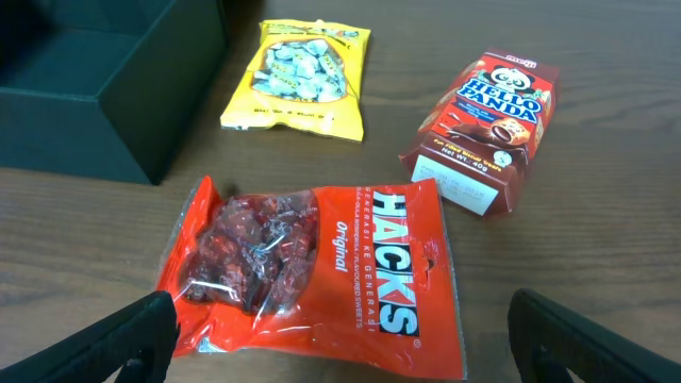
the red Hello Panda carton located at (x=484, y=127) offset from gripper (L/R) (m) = right by 0.099
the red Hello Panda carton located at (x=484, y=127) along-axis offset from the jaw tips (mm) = 159
